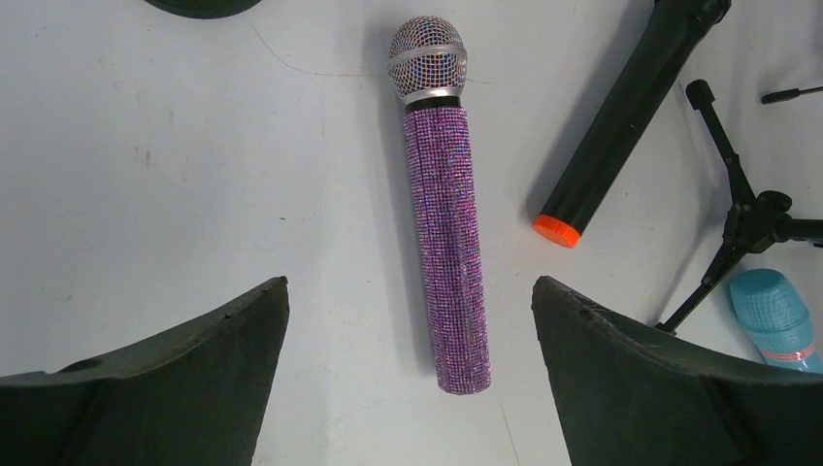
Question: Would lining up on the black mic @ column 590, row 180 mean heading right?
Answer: Yes.

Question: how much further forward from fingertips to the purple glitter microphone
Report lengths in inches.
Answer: 6.1 inches.

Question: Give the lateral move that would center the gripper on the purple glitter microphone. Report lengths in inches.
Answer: Right: 0.4 inches.

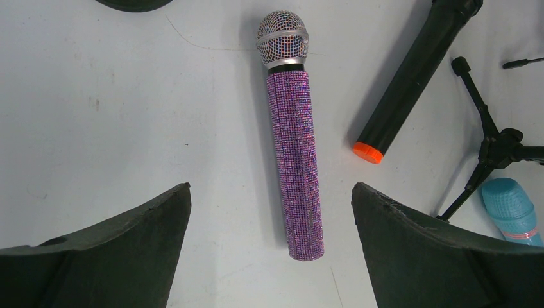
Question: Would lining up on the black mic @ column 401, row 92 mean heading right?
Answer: Yes.

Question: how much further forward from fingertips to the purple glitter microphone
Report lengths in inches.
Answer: 6.1 inches.

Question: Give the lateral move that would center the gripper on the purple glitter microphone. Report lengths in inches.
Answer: Right: 0.4 inches.

